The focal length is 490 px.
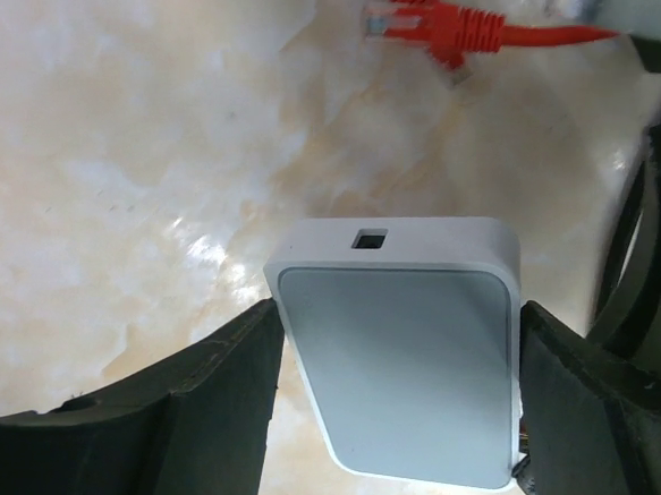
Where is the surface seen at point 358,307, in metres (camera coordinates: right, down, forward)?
(0.008, 0.016, 0.129)

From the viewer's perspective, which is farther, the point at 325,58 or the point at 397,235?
the point at 325,58

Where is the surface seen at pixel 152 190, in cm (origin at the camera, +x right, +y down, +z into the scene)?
(-6.4, -2.1, 18.8)

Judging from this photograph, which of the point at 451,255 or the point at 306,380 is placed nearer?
the point at 451,255

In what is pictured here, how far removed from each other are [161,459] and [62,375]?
0.17 meters

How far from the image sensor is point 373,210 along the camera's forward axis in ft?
0.62

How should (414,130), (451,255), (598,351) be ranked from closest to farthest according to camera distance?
(598,351) → (451,255) → (414,130)

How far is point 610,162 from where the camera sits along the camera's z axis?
0.595ft

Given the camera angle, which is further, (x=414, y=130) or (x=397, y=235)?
(x=414, y=130)

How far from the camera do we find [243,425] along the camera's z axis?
11.3 cm

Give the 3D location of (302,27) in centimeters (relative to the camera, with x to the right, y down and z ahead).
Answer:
(-0.9, -7.4, 16.7)

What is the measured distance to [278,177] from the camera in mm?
186

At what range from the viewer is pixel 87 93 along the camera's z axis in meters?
0.18

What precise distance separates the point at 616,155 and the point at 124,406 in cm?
18.6

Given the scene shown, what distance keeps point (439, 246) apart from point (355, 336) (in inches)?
1.42

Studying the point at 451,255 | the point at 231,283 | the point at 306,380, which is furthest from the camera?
the point at 231,283

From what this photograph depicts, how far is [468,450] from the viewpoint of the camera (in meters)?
0.15

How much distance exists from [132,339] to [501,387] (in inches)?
5.92

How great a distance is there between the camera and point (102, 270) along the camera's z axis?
0.655 ft

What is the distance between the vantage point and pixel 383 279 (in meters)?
0.12

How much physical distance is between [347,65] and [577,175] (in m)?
0.10

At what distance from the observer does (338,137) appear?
0.18 meters

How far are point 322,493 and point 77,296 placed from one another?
144mm
